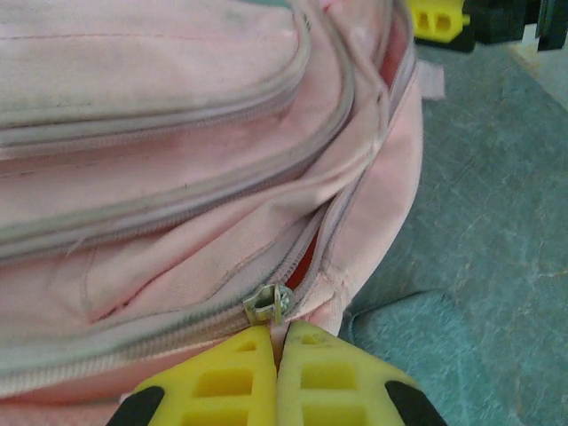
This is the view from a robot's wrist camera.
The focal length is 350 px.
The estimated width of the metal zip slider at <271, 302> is 1.3 centimeters.
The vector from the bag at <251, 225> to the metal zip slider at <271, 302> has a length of 2.6 centimeters.
